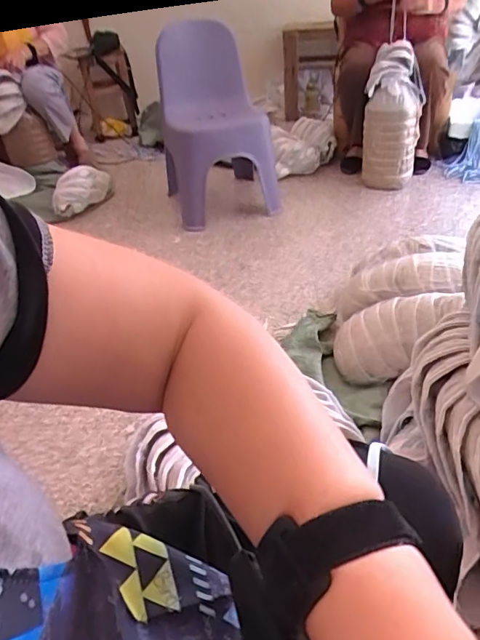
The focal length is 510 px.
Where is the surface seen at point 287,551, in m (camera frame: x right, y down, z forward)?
(0.020, 0.098, 0.216)

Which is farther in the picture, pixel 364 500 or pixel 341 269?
pixel 341 269

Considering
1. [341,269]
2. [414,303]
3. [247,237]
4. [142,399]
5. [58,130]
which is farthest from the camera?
[58,130]

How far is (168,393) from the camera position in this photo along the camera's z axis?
288 mm

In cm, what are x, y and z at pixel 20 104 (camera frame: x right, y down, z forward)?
(-75.7, -74.2, 175.2)

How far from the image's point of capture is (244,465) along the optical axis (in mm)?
249

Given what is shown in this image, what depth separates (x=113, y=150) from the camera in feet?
7.062

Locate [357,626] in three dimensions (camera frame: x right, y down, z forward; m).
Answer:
(0.044, 0.114, 0.190)

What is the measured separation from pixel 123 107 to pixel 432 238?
1494 mm

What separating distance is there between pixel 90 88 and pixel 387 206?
1322mm

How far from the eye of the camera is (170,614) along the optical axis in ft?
1.048

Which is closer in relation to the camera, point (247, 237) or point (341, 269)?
point (341, 269)

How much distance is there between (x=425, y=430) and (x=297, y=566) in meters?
0.599

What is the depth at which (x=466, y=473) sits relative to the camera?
668mm

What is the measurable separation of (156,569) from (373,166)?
167.6 cm

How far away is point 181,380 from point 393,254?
1035mm

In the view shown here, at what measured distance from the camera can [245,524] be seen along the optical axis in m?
0.251

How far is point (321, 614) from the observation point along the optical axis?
0.657 ft

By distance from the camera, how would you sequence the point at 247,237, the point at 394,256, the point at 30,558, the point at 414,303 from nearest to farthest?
the point at 30,558
the point at 414,303
the point at 394,256
the point at 247,237

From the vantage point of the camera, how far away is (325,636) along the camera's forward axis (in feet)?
0.645

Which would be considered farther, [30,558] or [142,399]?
[142,399]

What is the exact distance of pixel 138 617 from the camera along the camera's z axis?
1.035ft

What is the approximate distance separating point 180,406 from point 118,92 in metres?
2.102
